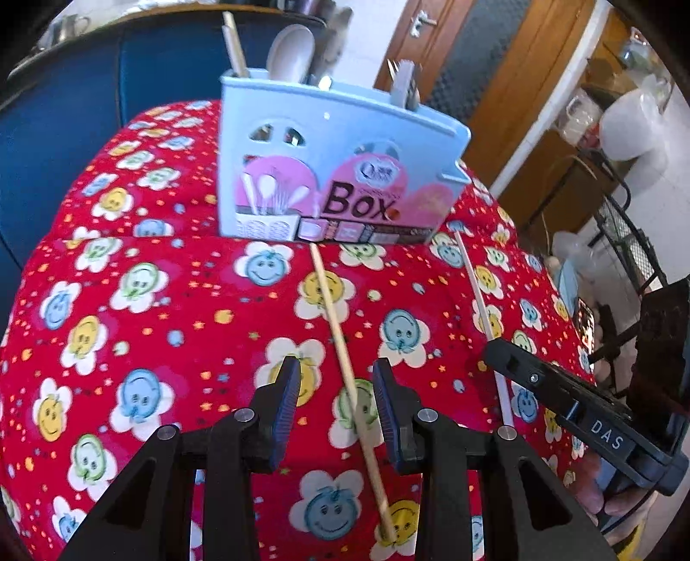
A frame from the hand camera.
The range from the camera to the point at (192,328) is 132 mm.
The range from the camera to the point at (352,87) is 154 mm.
The range from the camera to the point at (500,165) is 1195 mm.
The range from the camera to the point at (153,252) is 151 mm.
The range from the camera to the point at (258,190) is 150 mm.
The range from the camera to the point at (334,287) is 171 mm.
The camera is separated from the point at (183,496) by 50 mm.
